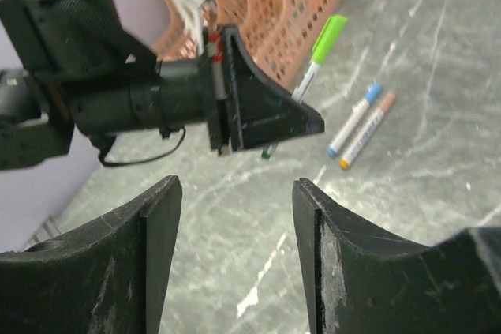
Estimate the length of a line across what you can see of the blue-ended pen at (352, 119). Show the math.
Real span ≈ 12.5 cm
Edges: (328, 155), (378, 83)
Apparent span = √((378 - 328)² + (155 - 83)²) = 88 px
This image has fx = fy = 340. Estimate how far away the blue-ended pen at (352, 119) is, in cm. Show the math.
Depth = focal length × real span / apparent span = 340 × 12.5 / 88 = 48.3 cm
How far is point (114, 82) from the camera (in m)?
0.263
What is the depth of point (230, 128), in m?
0.278
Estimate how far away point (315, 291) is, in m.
0.102
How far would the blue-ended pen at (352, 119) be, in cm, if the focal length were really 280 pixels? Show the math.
Depth = focal length × real span / apparent span = 280 × 12.5 / 88 = 39.8 cm
